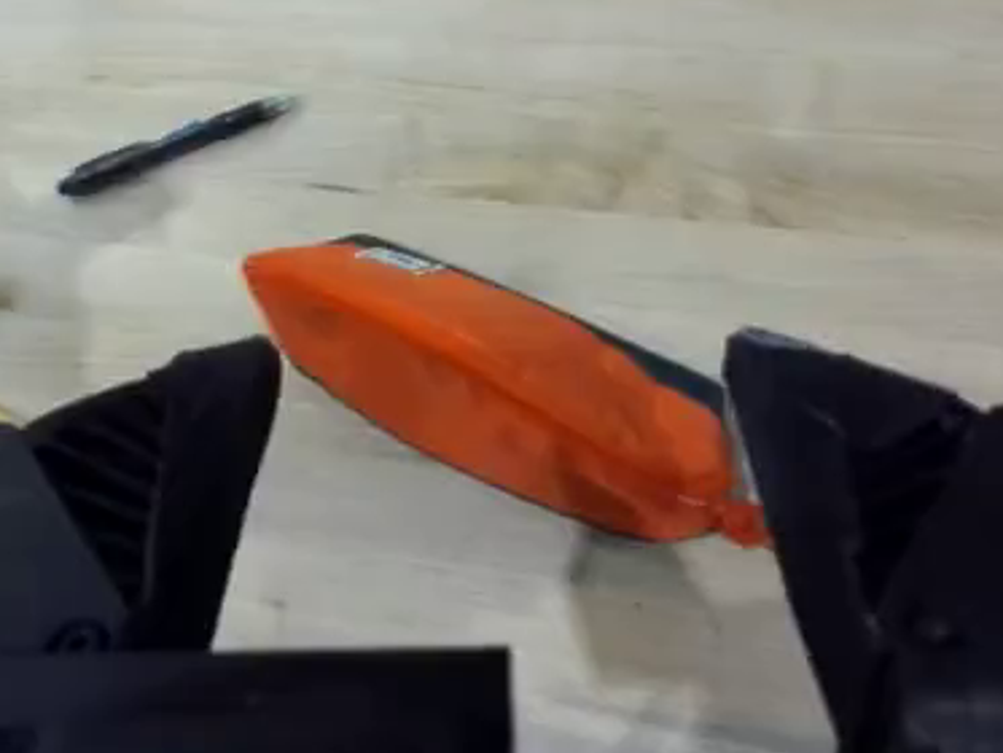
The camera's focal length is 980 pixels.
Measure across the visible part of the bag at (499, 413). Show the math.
Real size ~ 8.3 cm
Endpoints: (471, 477), (548, 305)
Size in pixels = sqrt((548 - 471)**2 + (477 - 305)**2) = 188 px
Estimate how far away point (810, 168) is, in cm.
46.6
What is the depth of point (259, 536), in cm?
47.9
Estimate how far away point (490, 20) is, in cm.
52.9
